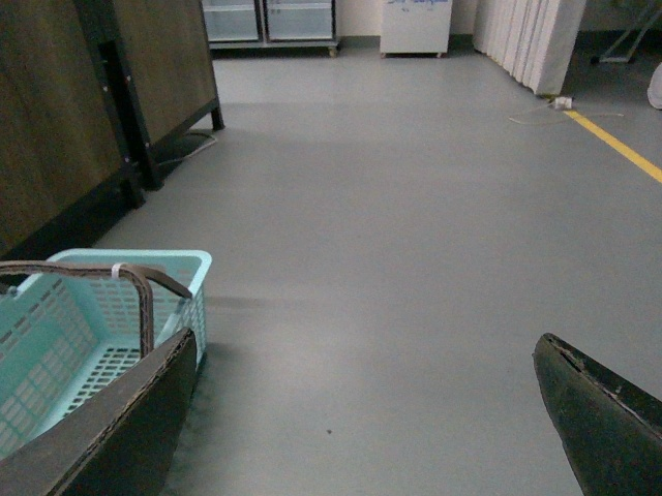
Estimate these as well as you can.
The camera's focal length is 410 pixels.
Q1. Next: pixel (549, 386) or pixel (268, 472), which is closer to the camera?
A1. pixel (549, 386)

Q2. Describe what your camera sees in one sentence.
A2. A wide, mostly empty grey floor stretches ahead, with a pale teal basket with a brown handle at the left, dark-framed brown panels behind it, white furniture at the back, and two dark gripper fingers at the lower edges.

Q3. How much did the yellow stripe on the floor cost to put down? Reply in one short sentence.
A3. I can't tell its cost from the photo.

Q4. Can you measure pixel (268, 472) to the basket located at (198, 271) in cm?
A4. 32.0

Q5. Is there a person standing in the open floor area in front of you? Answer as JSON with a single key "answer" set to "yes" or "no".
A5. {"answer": "no"}

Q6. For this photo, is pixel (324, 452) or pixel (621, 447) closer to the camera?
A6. pixel (621, 447)

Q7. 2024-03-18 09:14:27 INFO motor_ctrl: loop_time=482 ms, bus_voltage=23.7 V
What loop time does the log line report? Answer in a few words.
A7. 482 ms

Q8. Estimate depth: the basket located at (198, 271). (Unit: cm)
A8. 63.2

